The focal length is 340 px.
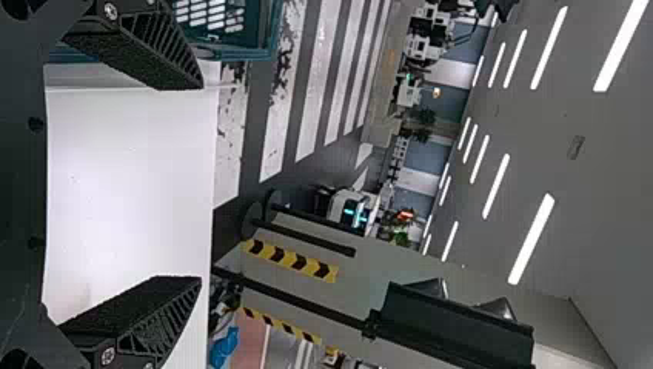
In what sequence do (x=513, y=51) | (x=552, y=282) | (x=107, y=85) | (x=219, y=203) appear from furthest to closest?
(x=513, y=51) > (x=552, y=282) > (x=219, y=203) > (x=107, y=85)

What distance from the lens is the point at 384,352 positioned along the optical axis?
8.365ft

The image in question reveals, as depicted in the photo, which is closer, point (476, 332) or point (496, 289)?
point (476, 332)

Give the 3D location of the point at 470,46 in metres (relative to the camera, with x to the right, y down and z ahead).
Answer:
(5.666, -5.382, 13.082)

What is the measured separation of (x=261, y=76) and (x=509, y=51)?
8398mm

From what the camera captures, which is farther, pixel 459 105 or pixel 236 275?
pixel 459 105

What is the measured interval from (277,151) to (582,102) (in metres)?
3.368

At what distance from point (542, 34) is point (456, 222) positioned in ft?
15.391

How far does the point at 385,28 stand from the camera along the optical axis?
5901mm

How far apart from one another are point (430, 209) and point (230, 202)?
43.113 feet

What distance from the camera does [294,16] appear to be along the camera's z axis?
7.999 feet

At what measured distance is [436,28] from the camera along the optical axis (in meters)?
8.618

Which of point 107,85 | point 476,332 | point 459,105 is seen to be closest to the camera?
point 107,85

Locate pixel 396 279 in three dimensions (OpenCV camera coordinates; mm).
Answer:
(552, 762, 2636)

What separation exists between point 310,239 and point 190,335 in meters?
1.807

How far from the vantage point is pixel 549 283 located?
126.83 inches

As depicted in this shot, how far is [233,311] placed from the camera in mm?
2712

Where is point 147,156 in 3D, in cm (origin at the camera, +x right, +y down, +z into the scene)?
(-26.1, -3.9, 48.3)

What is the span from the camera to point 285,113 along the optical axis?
2804 millimetres

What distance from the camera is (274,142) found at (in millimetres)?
2746

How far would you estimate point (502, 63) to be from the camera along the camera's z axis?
8.664 meters

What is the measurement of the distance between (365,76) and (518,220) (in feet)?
10.270

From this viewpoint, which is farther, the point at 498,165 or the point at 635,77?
the point at 498,165
